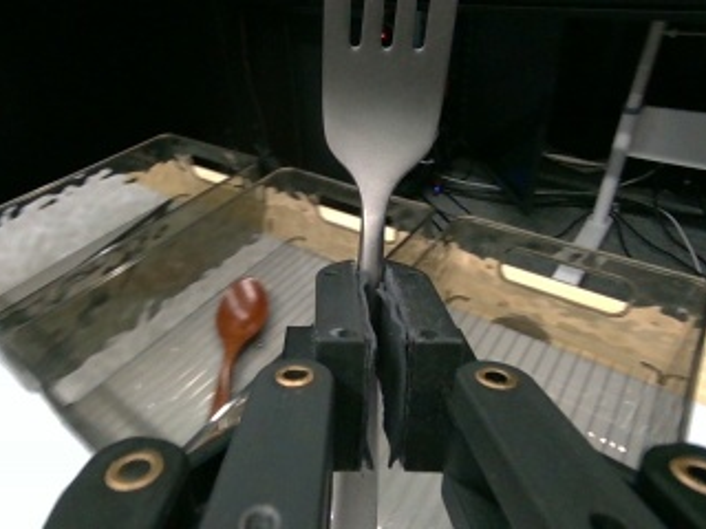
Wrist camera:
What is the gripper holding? The gripper is holding a metal fork upright.
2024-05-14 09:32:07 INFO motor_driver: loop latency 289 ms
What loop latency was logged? The logged loop latency was 289 ms.
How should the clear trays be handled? Lift them by the cut-out handles and keep them level so nothing slides out.
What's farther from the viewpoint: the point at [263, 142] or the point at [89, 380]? The farther one is the point at [263, 142].
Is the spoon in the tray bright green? No, it's reddish-brown.
